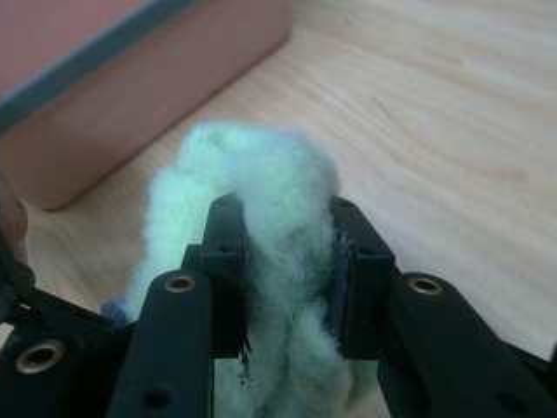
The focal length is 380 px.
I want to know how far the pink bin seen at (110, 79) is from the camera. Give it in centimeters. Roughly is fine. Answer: 21 cm or so.
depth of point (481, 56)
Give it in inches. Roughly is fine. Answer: Point (481, 56) sits about 10 in away.
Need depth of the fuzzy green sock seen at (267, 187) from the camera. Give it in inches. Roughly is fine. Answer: Estimated at 3 in.
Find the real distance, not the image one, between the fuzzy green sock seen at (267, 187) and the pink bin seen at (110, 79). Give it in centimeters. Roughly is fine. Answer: About 18 cm.
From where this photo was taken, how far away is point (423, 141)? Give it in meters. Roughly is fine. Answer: It's 0.23 m away.
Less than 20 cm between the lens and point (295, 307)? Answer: Yep.
